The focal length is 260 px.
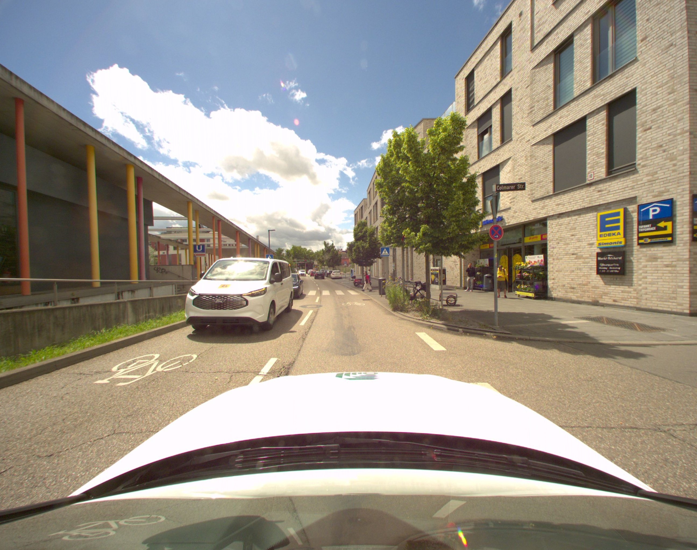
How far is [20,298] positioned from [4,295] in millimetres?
1277

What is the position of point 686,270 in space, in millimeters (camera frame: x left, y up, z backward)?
(-9161, 70, -7168)

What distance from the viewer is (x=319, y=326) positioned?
7.36 m

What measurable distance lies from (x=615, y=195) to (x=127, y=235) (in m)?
19.1

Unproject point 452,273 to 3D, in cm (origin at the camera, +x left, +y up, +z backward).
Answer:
(-721, 1, -1894)

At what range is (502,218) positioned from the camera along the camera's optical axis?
13.8 metres

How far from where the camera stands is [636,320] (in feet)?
22.5

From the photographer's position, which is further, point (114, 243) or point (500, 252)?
point (500, 252)

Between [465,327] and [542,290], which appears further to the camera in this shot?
[542,290]

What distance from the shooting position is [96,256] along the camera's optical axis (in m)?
10.1

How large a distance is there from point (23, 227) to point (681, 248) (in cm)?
1851

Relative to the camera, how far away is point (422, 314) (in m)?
8.34

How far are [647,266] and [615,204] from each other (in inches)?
90.0

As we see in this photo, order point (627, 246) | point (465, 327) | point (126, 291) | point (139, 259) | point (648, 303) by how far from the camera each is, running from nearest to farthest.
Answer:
point (465, 327), point (648, 303), point (627, 246), point (126, 291), point (139, 259)

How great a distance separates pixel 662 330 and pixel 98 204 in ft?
60.2

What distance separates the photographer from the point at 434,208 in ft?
26.4

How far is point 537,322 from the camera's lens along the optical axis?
7083 millimetres

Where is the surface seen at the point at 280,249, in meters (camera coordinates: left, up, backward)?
(8.58, 2.83, -30.73)

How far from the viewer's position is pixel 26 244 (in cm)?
837

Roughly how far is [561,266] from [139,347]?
46.3 feet

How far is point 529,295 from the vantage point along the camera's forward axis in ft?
39.4

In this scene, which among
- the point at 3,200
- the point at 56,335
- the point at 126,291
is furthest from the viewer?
the point at 3,200

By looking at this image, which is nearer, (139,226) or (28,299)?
(28,299)
